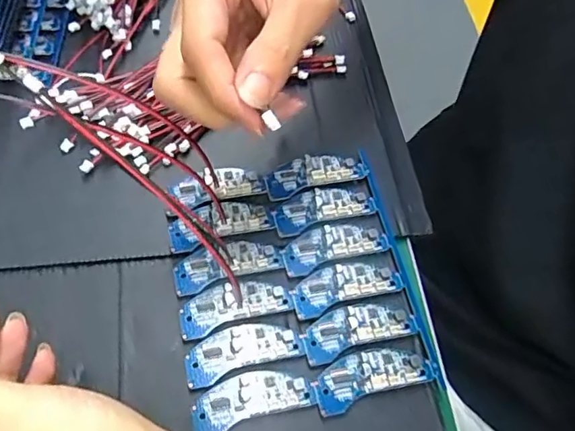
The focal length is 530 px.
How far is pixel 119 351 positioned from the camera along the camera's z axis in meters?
0.286

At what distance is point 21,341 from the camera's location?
0.737ft

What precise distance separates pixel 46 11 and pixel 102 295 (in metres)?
0.242

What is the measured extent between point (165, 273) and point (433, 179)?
23.1 centimetres

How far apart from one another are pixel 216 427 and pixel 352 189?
0.165 m

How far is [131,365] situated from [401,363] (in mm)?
146

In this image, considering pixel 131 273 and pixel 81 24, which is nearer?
pixel 131 273

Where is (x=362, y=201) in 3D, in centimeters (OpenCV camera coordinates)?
(4.8, -0.9, 33.8)

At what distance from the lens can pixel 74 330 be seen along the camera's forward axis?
28.8 cm

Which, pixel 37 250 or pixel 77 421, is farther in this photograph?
pixel 37 250

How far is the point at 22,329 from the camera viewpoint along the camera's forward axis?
0.227 metres

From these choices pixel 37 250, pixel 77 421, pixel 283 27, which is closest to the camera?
pixel 77 421

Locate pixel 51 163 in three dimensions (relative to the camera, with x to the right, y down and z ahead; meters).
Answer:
(-0.155, -0.034, 0.341)

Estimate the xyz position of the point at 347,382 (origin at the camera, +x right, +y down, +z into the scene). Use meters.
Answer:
(0.032, 0.089, 0.281)

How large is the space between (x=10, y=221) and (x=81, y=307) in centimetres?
7.7

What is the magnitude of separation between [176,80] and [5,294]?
16.4cm

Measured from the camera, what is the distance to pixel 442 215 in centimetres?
43.0

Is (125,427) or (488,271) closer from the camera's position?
(125,427)

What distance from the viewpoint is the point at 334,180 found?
13.57 inches

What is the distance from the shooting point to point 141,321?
29.5 cm

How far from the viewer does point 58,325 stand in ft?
0.947

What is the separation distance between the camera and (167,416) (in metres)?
0.267

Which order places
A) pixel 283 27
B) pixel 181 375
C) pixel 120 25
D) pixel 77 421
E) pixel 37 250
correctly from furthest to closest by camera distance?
pixel 120 25
pixel 37 250
pixel 181 375
pixel 283 27
pixel 77 421
